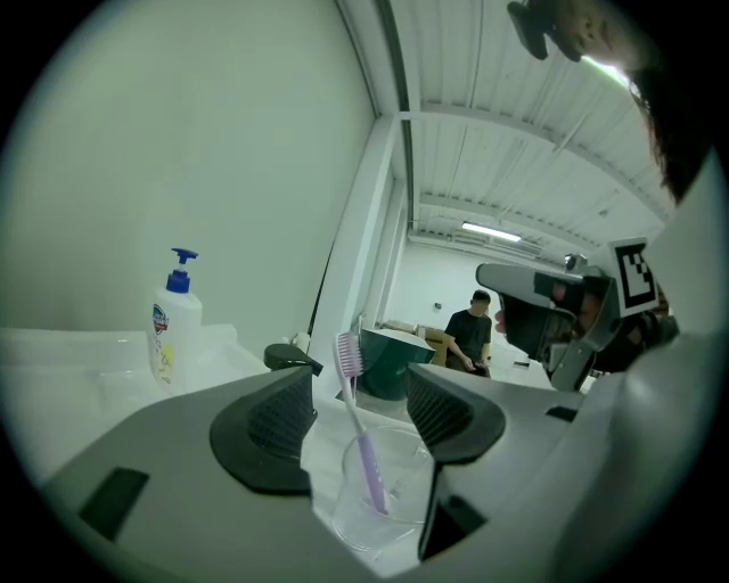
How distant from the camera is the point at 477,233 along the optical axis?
10.592 feet

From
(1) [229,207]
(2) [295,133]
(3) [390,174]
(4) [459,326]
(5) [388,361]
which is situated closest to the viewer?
(1) [229,207]

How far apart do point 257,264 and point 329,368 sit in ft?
2.683

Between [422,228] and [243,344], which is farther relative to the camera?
[422,228]

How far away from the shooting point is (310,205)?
0.784m

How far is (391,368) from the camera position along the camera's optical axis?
1.314 m

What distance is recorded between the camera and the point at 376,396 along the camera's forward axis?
144.1 centimetres

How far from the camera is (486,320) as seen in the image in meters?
1.479

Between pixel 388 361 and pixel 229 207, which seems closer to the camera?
pixel 229 207

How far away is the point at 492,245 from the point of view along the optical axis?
3124 millimetres

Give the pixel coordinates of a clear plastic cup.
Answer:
(382, 491)

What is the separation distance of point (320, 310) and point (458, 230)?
11.788 feet

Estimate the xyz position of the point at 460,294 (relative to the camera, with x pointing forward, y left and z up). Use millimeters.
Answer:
(3594, -2243, -148)

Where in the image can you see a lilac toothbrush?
(362,438)

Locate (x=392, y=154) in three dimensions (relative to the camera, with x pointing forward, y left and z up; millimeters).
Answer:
(1591, -332, 1471)

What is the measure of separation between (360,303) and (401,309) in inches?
91.72

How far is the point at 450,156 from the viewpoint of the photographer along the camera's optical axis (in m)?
1.670

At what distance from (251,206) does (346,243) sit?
0.683m

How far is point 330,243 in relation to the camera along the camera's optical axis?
3.568ft
